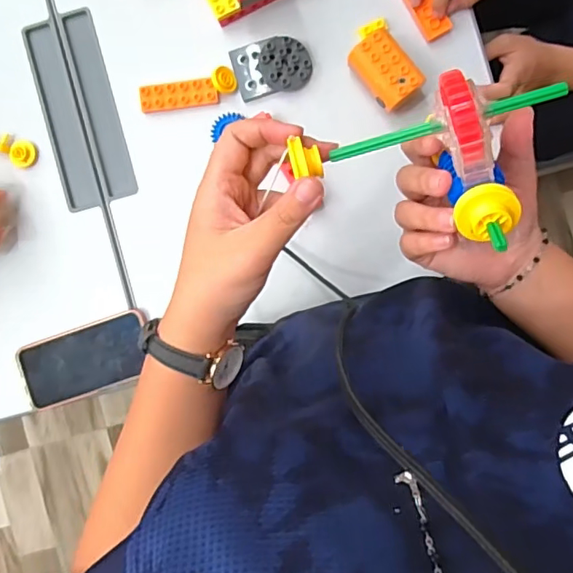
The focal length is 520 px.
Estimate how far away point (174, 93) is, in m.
0.627
